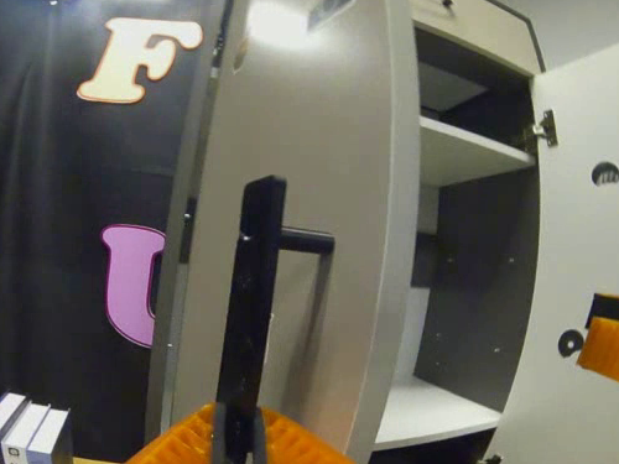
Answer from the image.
The point at x=161, y=344 sits 0.312 meters from the camera.
The nearer to the camera, of the point at x=272, y=184 and the point at x=431, y=403, is the point at x=272, y=184.
The z-distance from the camera to the point at x=20, y=329 is 0.692 meters.
The Euclidean distance from the point at x=37, y=317 to the point at x=272, y=184 measures 0.862 meters.
The estimated depth of the point at x=115, y=222 from the camera is 0.810 meters.
Of the point at x=453, y=410 and the point at x=37, y=317, the one sitting further away is the point at x=37, y=317.
